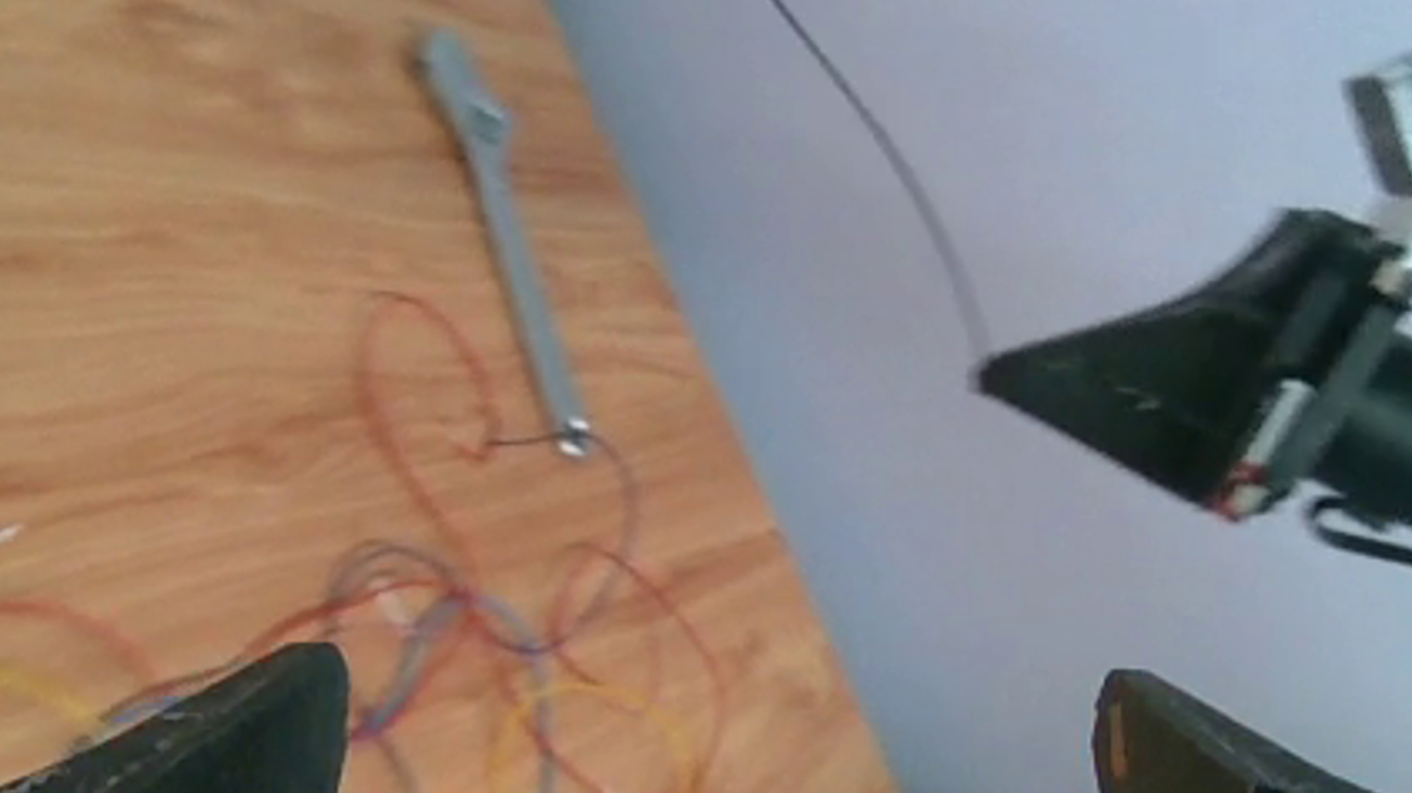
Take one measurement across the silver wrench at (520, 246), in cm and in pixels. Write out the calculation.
True span ≈ 23.6 cm
Opposite edges: (443, 30), (590, 439)
Span in the image = √((590 − 443)² + (439 − 30)²) = 435 px
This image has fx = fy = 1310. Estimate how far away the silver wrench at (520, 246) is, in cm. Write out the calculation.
Distance from the camera = focal length × true span ÷ span in the image = 1310 × 23.6 ÷ 435 = 71.1 cm
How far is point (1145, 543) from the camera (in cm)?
83.7
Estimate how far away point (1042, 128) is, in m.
0.82
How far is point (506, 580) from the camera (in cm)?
58.7
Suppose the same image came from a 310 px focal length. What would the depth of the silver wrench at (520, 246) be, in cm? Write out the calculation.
Distance from the camera = focal length × true span ÷ span in the image = 310 × 23.6 ÷ 435 = 16.8 cm
